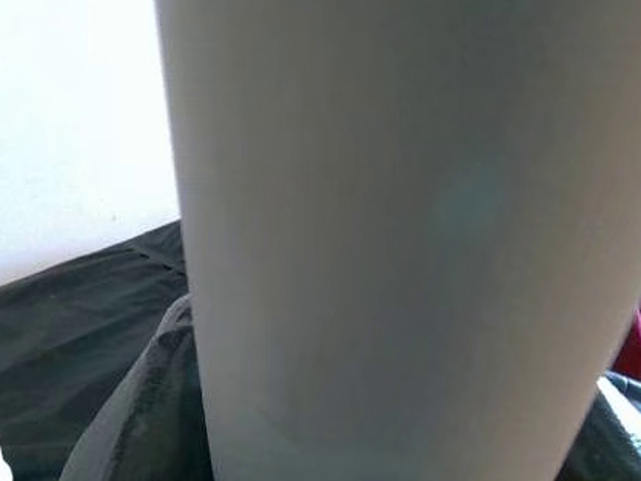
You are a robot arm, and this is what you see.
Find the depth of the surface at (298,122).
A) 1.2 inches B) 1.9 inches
B
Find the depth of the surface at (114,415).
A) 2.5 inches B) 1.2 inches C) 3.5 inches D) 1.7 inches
A
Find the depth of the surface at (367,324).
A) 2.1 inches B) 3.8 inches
A
